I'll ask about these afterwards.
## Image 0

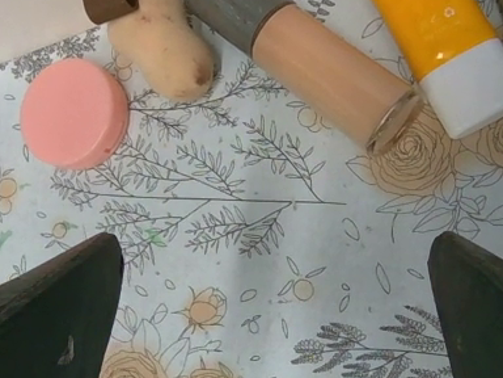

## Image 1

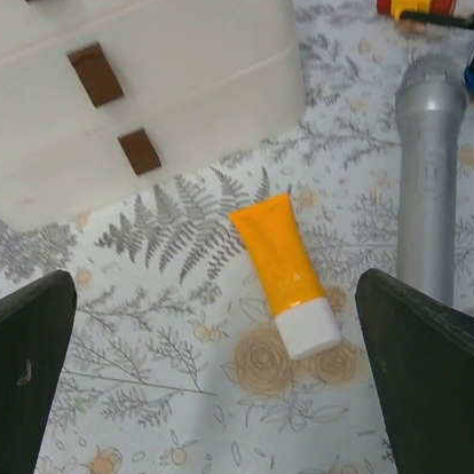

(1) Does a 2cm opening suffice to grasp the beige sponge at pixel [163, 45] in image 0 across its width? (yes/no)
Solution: no
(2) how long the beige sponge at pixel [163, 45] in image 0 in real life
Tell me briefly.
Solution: 4.5cm end to end.
